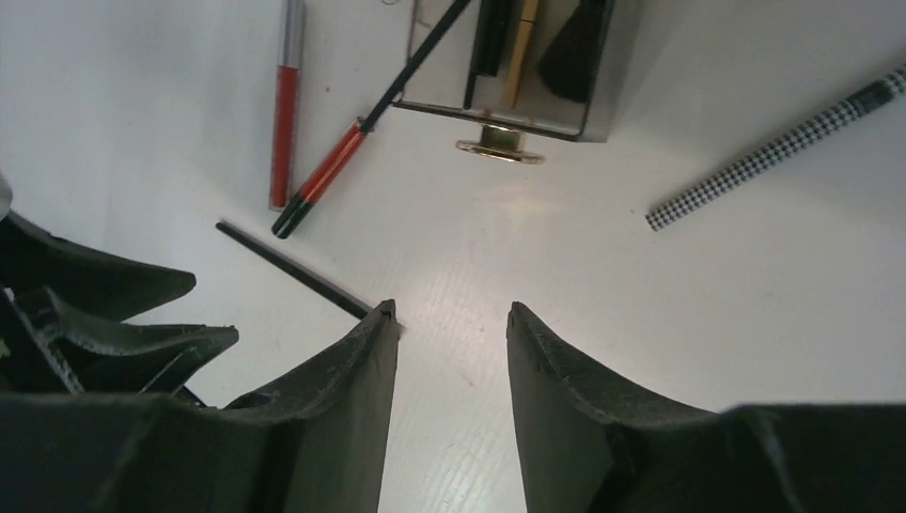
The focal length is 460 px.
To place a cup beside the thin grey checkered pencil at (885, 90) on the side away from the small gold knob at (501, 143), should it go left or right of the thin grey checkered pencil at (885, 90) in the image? right
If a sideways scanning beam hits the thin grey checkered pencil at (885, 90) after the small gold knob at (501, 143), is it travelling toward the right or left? right
